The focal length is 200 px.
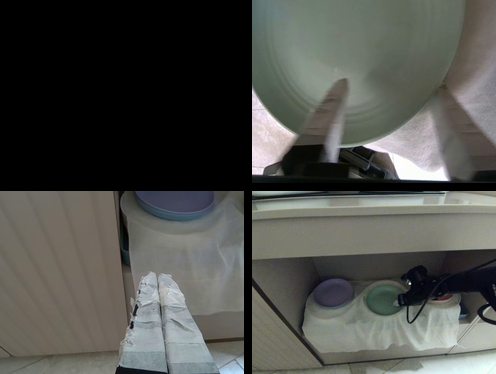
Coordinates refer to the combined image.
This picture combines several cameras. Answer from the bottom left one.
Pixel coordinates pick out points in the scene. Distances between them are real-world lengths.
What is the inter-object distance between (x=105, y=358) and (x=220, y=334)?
16.62 inches

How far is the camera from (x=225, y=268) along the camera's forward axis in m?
0.43

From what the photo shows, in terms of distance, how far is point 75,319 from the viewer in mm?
539

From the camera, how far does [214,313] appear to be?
20.52 inches

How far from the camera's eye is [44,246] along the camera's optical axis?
363mm

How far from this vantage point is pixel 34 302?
479 millimetres

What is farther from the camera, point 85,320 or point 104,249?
point 85,320

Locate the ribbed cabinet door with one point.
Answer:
[28,265]

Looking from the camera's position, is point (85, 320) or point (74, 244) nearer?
point (74, 244)

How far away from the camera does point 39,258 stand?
1.258 feet

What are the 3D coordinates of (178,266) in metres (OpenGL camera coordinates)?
(0.120, 0.035, -0.427)

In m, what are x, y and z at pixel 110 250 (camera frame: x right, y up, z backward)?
(-0.020, 0.057, -0.369)

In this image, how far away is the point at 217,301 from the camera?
48.7cm

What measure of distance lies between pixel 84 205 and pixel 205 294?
0.34m

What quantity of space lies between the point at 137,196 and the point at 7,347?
0.59 m

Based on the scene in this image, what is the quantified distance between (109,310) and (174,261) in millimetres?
199

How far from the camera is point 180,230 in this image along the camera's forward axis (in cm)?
42.6

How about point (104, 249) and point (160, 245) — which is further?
point (160, 245)
